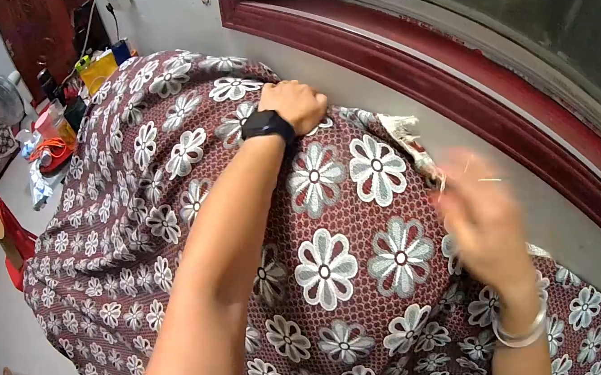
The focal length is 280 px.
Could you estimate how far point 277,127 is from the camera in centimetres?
32.1

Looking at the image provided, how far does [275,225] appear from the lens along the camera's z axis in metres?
0.33

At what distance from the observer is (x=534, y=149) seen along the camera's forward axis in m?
0.22

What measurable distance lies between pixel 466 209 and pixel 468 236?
0.02m

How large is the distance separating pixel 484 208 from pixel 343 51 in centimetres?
25.5

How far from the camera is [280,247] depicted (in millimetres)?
327

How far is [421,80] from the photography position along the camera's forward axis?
0.28 m

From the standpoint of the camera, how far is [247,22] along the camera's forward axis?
394mm

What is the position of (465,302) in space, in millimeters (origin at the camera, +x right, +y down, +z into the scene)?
(232, 168, 320)

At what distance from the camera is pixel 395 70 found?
0.955ft

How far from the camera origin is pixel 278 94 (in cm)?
37.8

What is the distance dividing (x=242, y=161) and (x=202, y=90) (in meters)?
0.23

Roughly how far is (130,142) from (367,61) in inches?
18.28

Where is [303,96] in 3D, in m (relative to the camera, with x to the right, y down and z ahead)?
(0.001, -0.125, 0.367)

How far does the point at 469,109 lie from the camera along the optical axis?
10.19 inches

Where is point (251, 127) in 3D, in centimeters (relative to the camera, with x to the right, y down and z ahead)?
(-5.9, -7.1, 32.0)
